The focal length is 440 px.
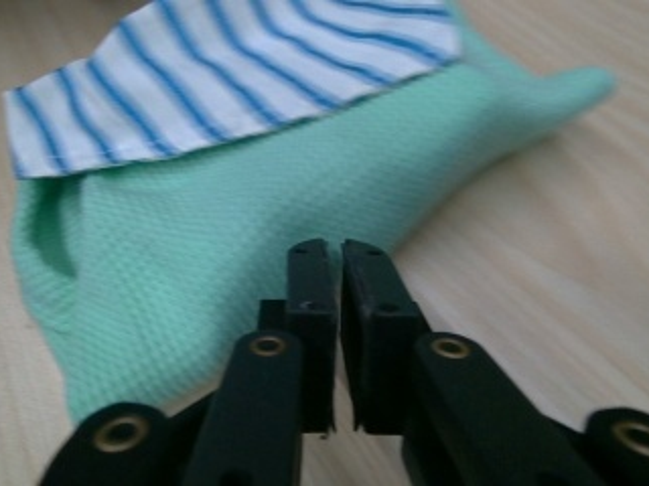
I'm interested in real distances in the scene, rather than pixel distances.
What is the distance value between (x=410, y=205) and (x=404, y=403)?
2.02 inches

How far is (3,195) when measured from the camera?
148 mm

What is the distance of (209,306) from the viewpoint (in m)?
0.09

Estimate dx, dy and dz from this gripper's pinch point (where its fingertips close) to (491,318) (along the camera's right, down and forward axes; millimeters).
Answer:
(46, 15, 13)

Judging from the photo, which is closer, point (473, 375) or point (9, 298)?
point (473, 375)

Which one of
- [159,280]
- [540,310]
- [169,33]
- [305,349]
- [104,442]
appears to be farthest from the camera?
[169,33]

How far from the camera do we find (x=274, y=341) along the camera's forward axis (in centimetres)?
6.9

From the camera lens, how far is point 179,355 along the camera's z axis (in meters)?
0.09

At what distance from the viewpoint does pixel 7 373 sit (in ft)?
0.39

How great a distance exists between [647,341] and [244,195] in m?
0.11

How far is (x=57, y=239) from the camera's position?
126mm

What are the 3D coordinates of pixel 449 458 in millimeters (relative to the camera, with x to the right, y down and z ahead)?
(16, 27, 57)

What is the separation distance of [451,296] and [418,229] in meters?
0.02

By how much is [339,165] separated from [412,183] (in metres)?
0.02

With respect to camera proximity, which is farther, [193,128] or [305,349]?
[193,128]

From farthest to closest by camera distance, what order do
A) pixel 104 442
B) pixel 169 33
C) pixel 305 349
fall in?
1. pixel 169 33
2. pixel 305 349
3. pixel 104 442

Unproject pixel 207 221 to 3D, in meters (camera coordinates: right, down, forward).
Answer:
(-0.026, -0.005, 0.098)

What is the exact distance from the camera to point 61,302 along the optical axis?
0.11 metres

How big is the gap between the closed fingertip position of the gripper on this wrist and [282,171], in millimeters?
29

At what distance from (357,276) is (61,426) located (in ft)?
0.30

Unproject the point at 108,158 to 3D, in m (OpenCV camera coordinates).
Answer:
(-0.065, -0.025, 0.128)

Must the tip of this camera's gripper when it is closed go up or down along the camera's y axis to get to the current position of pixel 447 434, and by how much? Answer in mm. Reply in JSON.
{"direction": "down", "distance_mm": 17}

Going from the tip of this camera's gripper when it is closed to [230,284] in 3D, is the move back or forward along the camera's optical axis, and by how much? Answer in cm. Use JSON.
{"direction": "back", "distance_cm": 1.9}

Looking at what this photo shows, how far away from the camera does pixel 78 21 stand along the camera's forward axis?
189 millimetres

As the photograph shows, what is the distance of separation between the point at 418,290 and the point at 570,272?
44 millimetres

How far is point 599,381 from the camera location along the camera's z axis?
11.8cm

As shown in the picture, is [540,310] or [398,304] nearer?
[398,304]
